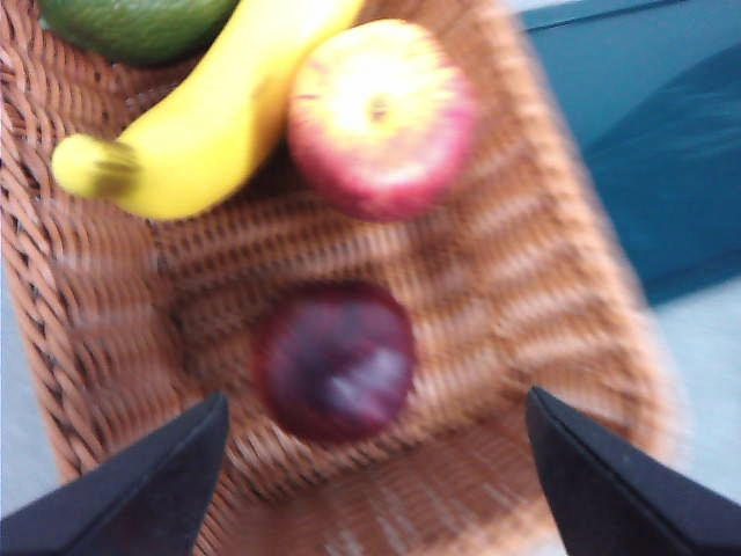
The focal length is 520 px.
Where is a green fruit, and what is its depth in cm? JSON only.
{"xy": [140, 23], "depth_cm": 20.3}
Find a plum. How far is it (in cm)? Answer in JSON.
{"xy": [337, 363], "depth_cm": 16.8}
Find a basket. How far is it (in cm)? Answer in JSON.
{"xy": [521, 291], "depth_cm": 22.0}
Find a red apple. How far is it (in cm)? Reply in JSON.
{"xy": [381, 116], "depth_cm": 18.2}
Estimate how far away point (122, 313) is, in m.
0.192
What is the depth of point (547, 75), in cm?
27.4
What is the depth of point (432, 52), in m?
0.187
